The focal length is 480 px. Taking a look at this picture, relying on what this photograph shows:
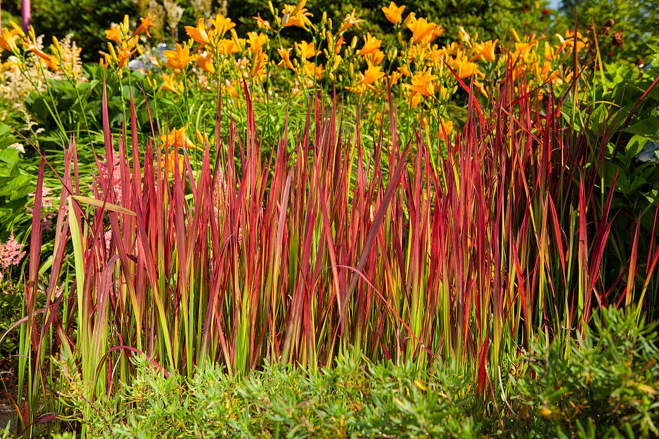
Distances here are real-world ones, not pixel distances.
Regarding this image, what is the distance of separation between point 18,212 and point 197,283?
1732 mm

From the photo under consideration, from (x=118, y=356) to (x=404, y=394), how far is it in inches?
30.8

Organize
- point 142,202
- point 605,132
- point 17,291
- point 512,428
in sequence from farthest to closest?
point 17,291
point 605,132
point 142,202
point 512,428

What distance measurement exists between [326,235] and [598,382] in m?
0.63

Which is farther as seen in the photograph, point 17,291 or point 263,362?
point 17,291

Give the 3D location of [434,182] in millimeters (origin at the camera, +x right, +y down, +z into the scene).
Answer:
(298, -103, 1348)

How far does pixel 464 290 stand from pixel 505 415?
1.07 feet

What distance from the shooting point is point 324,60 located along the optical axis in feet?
20.3

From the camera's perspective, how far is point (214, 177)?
1.40 meters

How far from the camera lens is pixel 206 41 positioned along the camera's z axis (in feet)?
7.20

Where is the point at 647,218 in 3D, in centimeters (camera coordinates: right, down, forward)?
(110, 0, 164)

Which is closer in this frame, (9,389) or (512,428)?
(512,428)

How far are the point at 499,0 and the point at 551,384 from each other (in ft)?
23.2

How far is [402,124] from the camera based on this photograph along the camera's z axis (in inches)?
125

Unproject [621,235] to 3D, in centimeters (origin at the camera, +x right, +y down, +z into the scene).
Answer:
(110, 6, 179)

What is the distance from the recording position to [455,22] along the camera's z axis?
671 cm

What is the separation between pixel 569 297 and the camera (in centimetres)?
167

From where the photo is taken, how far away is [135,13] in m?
7.93

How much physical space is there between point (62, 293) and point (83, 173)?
194 centimetres

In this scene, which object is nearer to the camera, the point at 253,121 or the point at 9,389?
the point at 253,121

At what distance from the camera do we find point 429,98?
214 cm

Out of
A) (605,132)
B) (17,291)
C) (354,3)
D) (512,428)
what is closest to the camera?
(512,428)

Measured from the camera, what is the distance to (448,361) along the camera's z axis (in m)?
1.16
